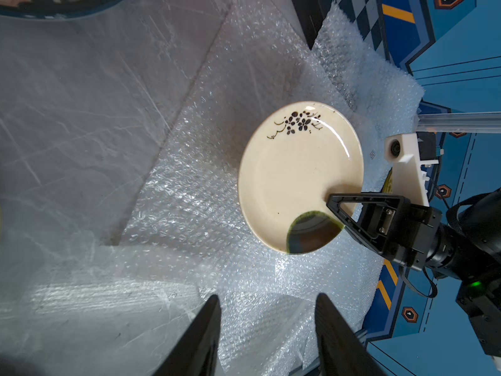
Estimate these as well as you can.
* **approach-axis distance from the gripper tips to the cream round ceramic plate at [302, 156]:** 15.5 centimeters
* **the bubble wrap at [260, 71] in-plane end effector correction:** left by 1.1 centimeters and up by 8.8 centimeters
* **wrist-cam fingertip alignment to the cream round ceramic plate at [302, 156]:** right by 3.6 centimeters and up by 1.1 centimeters
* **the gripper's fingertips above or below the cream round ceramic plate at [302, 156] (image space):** below
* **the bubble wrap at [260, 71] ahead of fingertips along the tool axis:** 23.0 centimeters
